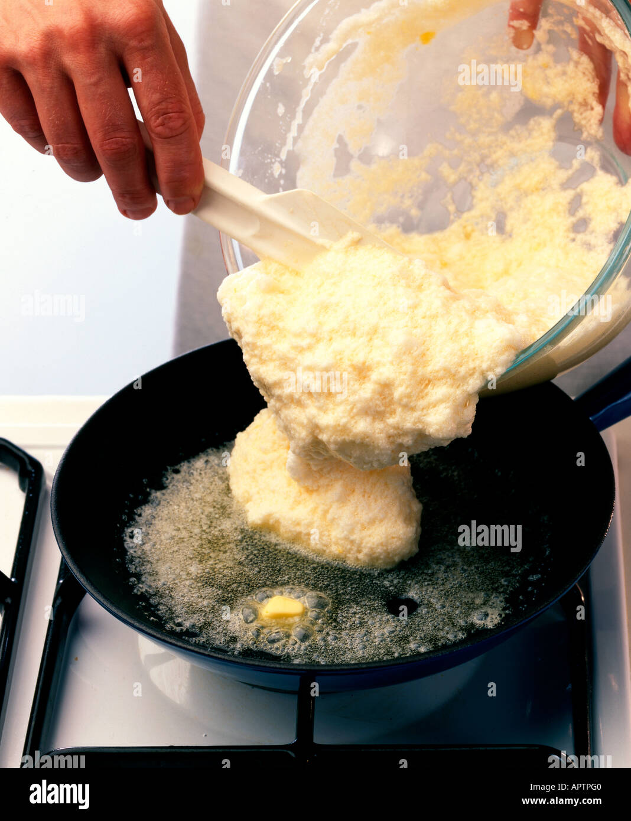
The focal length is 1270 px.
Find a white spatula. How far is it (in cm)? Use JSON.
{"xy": [271, 218], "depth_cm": 56.2}
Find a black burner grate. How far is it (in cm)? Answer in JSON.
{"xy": [303, 722], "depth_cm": 54.6}
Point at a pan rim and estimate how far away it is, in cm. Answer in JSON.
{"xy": [280, 664], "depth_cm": 52.1}
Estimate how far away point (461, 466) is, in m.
0.676
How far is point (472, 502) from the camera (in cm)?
65.3
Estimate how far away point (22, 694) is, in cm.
57.7
